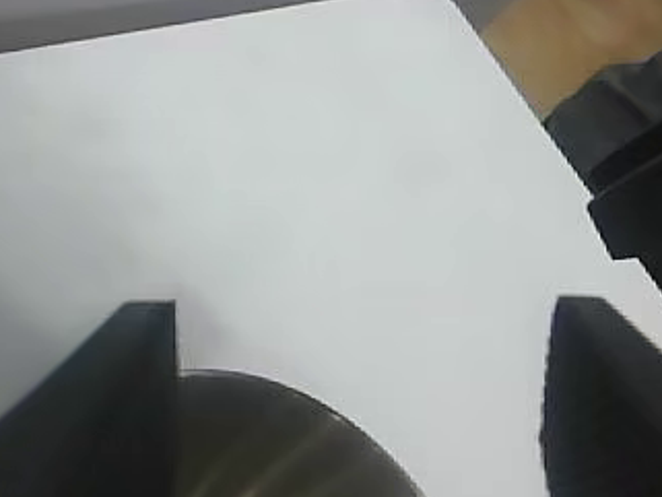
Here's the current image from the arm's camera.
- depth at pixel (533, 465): 605 mm
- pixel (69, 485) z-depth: 86 mm
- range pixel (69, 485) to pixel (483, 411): 532 mm
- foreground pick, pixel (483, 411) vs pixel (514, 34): Pixel (483, 411)
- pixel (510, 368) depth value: 633 mm
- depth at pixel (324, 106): 668 mm
